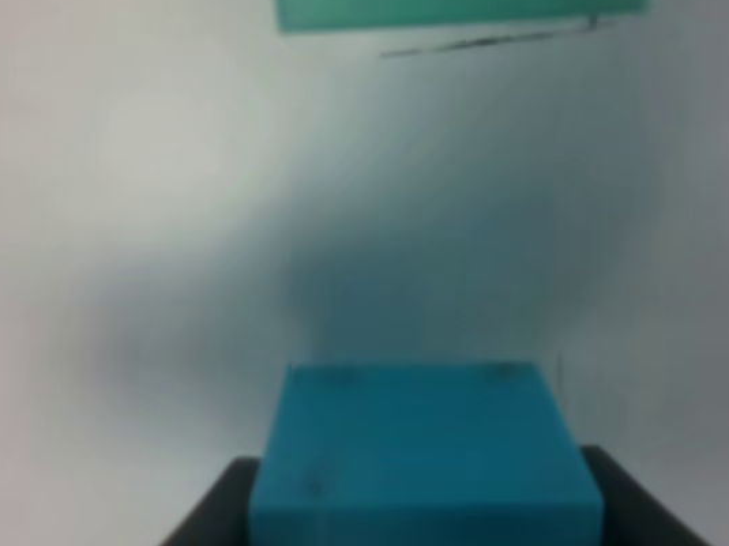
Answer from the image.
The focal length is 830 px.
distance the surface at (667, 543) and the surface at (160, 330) 9.1cm
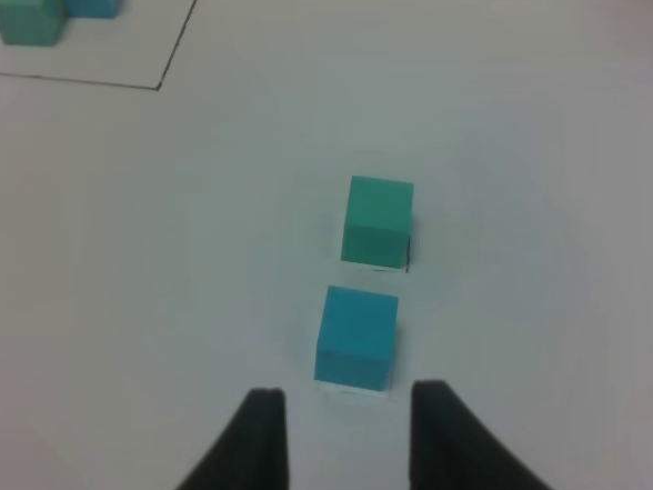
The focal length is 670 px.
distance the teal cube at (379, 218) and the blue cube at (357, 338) 8.6cm
